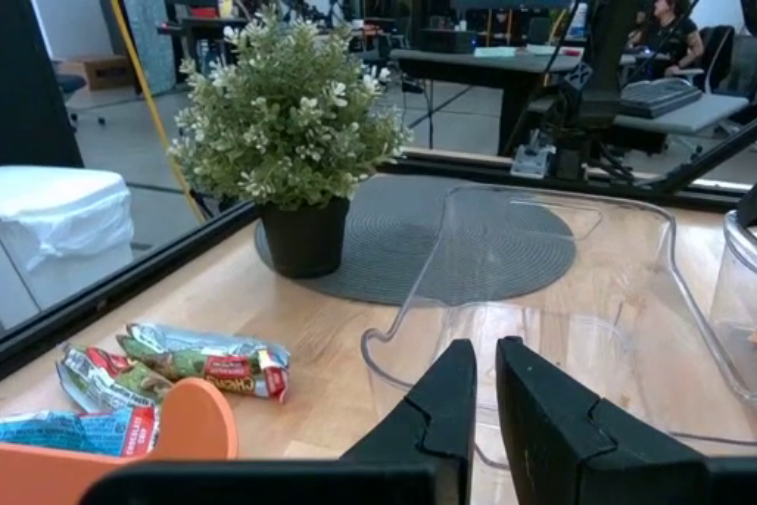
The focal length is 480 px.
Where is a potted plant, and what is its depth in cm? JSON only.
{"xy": [290, 134], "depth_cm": 36.4}
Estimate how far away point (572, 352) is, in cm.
38.4
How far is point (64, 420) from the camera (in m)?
0.251
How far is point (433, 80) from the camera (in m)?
1.396
